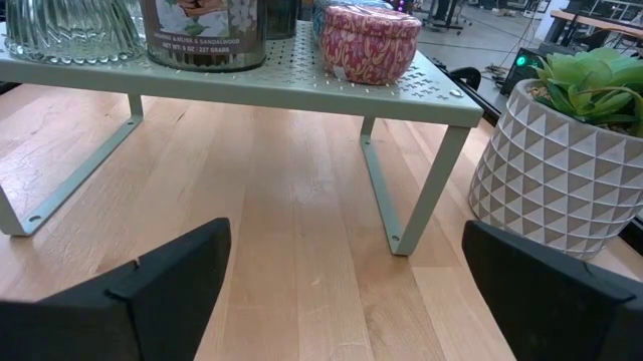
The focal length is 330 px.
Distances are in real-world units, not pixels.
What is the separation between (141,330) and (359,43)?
0.576 ft

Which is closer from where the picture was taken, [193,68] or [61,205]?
[193,68]

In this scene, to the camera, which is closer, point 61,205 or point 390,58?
point 390,58

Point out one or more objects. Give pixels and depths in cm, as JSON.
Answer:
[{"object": "pot", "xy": [558, 170], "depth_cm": 25.1}]

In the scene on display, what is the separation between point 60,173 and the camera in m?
0.30

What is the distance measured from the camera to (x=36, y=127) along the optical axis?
0.36m

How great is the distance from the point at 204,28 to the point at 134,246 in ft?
0.55

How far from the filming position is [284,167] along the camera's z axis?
14.05 inches

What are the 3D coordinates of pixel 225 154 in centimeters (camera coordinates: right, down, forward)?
(-10.7, -3.0, 36.4)

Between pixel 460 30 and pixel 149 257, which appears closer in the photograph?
pixel 149 257

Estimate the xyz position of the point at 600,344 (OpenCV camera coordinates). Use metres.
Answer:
(0.053, 0.031, 0.061)

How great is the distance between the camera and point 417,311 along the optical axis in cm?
23.1

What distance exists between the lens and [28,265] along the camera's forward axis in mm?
220

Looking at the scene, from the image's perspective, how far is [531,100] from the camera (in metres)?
0.26

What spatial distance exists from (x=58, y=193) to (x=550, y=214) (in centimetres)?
41.5

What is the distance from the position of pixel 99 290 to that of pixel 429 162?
0.39 metres

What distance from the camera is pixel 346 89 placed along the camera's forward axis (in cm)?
19.3

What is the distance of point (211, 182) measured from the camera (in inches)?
12.59
